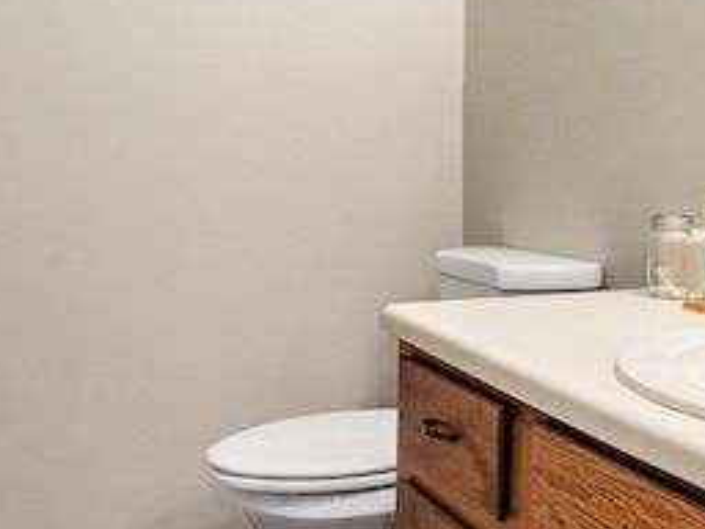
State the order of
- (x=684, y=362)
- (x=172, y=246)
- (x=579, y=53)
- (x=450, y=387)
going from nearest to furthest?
(x=684, y=362) < (x=450, y=387) < (x=579, y=53) < (x=172, y=246)

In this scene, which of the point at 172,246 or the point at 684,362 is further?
the point at 172,246

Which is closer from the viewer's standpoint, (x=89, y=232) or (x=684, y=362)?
(x=684, y=362)

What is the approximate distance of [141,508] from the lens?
6.94ft

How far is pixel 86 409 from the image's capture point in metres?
2.05

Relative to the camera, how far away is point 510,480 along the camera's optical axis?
102cm

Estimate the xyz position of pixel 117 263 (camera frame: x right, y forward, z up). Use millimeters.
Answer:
(-505, 2028, 16)

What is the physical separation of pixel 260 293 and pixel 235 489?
593 mm

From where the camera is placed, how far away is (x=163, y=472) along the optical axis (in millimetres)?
2119

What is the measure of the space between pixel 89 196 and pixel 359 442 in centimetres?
80

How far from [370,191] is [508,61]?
482mm

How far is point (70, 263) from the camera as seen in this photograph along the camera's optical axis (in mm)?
1999

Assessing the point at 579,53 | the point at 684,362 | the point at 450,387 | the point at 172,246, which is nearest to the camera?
the point at 684,362

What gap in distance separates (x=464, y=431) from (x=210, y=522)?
3.99 feet

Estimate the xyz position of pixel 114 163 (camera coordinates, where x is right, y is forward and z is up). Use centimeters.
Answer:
(-51, 200, 23)

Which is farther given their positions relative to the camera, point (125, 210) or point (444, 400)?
point (125, 210)

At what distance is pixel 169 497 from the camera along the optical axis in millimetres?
2132

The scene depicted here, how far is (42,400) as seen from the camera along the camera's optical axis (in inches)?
79.5

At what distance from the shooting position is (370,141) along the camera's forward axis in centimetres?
217

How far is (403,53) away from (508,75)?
0.31m

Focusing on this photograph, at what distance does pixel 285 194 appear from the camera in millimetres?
2119

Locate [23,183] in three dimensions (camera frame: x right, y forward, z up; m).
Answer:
(-0.68, 1.95, 0.19)

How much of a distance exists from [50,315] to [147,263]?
0.71ft
